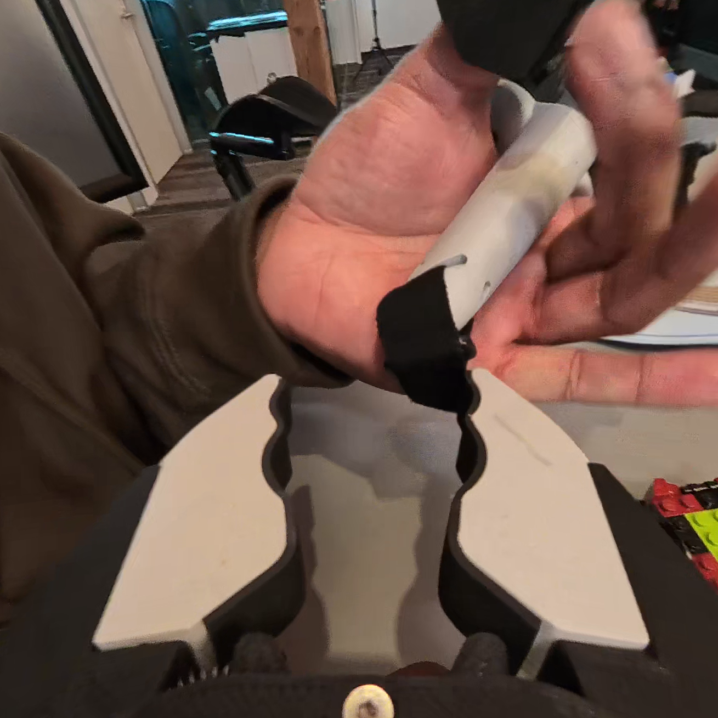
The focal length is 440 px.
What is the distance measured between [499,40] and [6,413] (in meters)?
0.203

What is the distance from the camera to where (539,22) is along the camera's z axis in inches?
4.83

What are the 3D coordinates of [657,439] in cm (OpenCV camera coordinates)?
(15.2, 4.2, 21.5)

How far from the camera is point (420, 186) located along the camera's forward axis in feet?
0.495

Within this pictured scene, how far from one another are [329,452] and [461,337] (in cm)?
13.7

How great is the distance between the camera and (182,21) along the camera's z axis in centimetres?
398.6

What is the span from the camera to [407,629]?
0.534ft

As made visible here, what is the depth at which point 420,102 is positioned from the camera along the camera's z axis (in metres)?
0.143

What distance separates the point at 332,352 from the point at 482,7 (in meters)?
0.104

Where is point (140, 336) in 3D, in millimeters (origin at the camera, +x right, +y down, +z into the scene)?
(-98, -8, 206)

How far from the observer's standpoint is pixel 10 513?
0.159 m

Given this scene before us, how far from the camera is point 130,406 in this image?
0.224 m

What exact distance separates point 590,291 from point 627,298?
12 millimetres

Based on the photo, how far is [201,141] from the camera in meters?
4.175

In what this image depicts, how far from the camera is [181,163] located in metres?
3.748

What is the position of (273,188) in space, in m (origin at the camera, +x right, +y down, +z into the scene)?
(-0.031, -0.062, 0.176)
